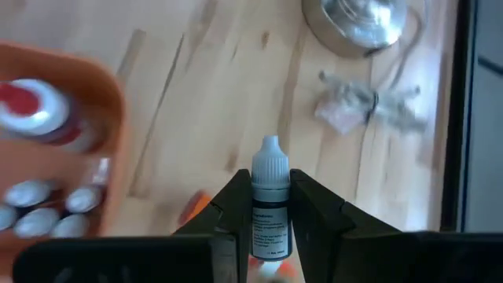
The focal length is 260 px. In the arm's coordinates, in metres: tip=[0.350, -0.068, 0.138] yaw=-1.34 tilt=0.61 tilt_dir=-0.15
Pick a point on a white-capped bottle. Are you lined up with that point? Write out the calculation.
White-capped bottle: pixel (269, 206)
Spot straight below the gripper: (275, 184)
Offset right in the image ≈ -0.007 m
Offset up in the image ≈ -0.009 m
Image right, in the arm's axes = (cos(yaw), sin(yaw)) = (cos(-1.34), sin(-1.34)) = (0.229, -0.973)
Image up, in the arm's axes = (-sin(yaw), cos(yaw)) = (0.973, 0.229)
Move = offset right × image right + offset up × image up = -0.007 × (0.229, -0.973) + (-0.009) × (0.973, 0.229) = (-0.010, 0.005) m
Goal = tip + move = (0.350, -0.068) + (-0.010, 0.005) = (0.340, -0.063) m
Length of the move = √((-0.010)² + 0.005²) = 0.011 m
Lined up (within 0.02 m)? 0.011 < 0.02, so yes
